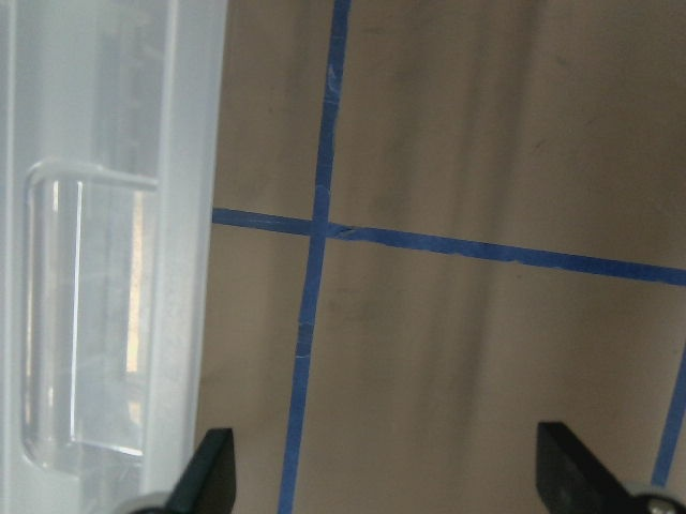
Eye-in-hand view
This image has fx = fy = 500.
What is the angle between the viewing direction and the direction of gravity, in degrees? 10°.
